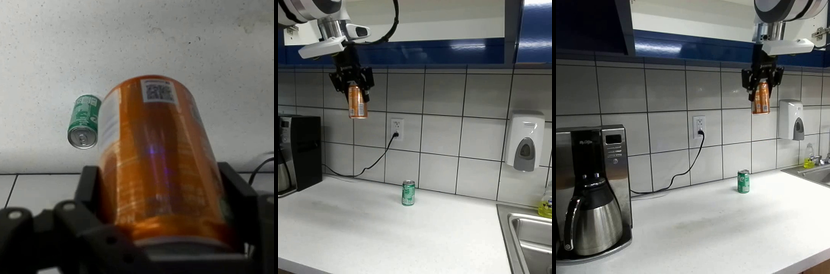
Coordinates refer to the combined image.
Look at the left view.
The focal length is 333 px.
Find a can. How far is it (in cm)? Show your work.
Position in the image: (156, 145)
Opposite edges: (99, 167), (214, 157)
Span in pixels = sqrt((214 - 99)^2 + (167 - 157)^2) = 115 px
Actual span ≈ 5.2 cm
Depth = focal length * actual span / span in pixels = 333 * 5.2 / 115 = 15.1 cm
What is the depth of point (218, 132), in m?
0.684
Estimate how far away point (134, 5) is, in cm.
53.4
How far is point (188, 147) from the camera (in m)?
0.143
